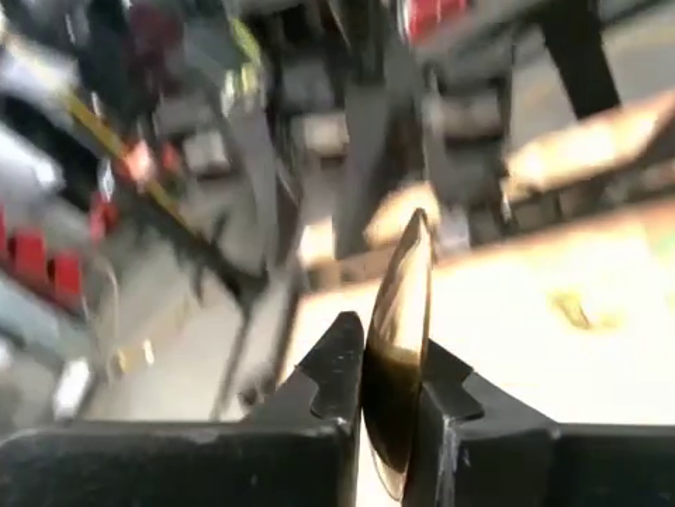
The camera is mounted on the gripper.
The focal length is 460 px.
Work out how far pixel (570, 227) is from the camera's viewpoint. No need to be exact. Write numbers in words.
Fifty-nine centimetres
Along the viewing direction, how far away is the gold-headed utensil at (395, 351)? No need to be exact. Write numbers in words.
Eight centimetres
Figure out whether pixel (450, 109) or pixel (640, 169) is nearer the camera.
Pixel (450, 109)
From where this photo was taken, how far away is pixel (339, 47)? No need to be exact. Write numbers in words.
Twenty-one centimetres
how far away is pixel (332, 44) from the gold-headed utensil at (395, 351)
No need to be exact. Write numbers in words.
Seventeen centimetres
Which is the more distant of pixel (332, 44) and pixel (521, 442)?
Pixel (332, 44)
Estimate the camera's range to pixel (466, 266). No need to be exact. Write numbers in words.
Sixty-six centimetres
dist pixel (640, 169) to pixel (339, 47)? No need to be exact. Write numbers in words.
Fifty-one centimetres
